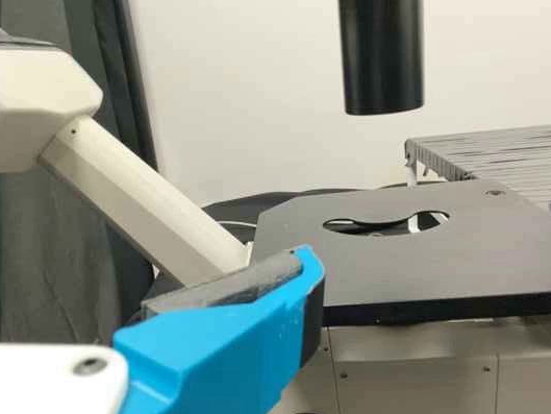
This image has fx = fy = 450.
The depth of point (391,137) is 0.92 meters.
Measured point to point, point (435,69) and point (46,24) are 0.74 meters apart.
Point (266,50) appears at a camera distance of 0.90 meters.
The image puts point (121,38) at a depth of 0.92 meters.
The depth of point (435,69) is 0.87 meters.
